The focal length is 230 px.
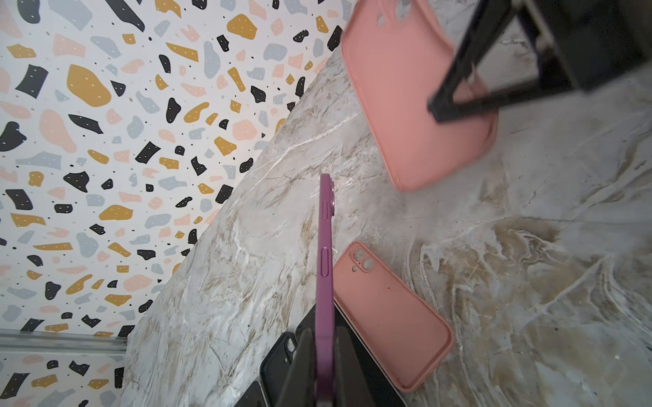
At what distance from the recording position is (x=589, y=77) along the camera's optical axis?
0.242ft

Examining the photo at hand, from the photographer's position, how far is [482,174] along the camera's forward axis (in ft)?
0.818

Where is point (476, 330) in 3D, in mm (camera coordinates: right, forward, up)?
(137, 200, -95)

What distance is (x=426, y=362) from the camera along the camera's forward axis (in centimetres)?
21.3

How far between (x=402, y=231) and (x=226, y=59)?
0.529 meters

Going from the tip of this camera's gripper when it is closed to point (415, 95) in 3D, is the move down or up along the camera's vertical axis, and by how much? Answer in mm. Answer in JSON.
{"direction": "up", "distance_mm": 133}

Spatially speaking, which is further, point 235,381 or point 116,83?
point 116,83

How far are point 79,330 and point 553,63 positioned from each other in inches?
38.78

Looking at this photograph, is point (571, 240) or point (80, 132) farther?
point (80, 132)

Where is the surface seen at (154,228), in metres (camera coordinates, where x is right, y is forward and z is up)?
(-0.440, 0.605, -0.034)

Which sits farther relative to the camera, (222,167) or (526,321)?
(222,167)

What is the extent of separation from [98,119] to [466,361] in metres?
0.702

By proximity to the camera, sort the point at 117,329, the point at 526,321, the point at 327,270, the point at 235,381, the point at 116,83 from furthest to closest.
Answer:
the point at 117,329 → the point at 116,83 → the point at 235,381 → the point at 526,321 → the point at 327,270

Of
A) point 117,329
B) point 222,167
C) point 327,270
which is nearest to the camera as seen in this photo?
point 327,270

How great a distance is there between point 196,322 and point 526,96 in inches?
22.84

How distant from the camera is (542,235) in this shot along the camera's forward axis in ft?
0.653

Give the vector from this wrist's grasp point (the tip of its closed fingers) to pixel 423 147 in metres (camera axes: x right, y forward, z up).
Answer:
(0.077, 0.077, 0.097)

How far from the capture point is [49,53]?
0.398 meters

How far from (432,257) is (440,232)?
2.8cm

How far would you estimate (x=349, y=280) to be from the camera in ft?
0.966

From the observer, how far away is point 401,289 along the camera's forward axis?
25.2 cm

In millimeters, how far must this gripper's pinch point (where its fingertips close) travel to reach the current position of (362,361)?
184

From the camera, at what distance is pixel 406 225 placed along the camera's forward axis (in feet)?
0.918

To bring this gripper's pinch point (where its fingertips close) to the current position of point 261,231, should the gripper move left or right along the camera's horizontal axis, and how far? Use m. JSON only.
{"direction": "left", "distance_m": 0.122}

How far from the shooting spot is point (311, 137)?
19.51 inches

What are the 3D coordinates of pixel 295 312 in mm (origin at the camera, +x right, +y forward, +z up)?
(-37, 331, -132)

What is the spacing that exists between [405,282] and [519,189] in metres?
0.139
